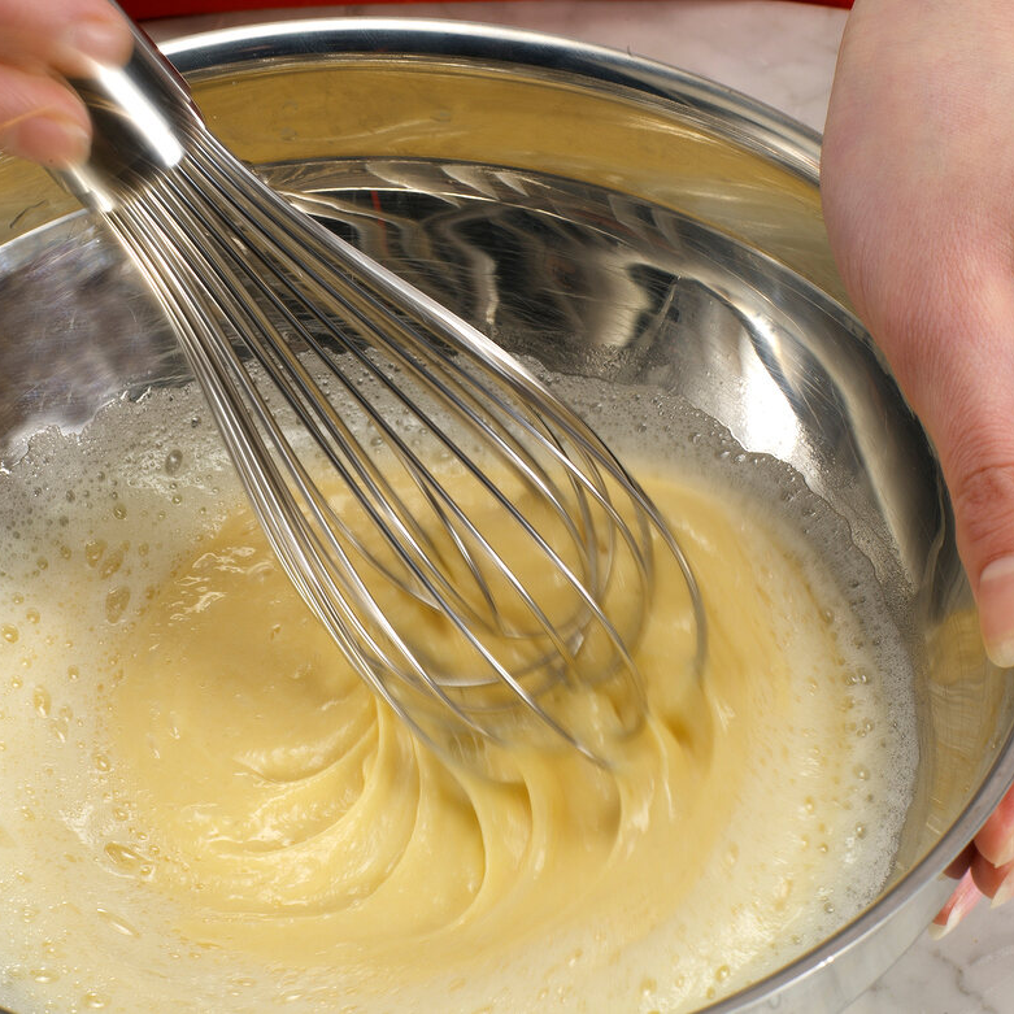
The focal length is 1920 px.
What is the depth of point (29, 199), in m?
0.38
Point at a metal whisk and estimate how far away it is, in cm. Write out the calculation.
Pixel: (391, 445)
Opposite edges: (82, 81), (625, 731)
Size in the image = √((625 − 82)² + (731 − 81)²) = 847 px
Physical size ≈ 15.0 cm
Depth = focal length × physical size / size in the image = 1920 × 15.0 / 847 = 34.0 cm
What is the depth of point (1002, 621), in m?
0.27
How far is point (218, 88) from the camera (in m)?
0.37
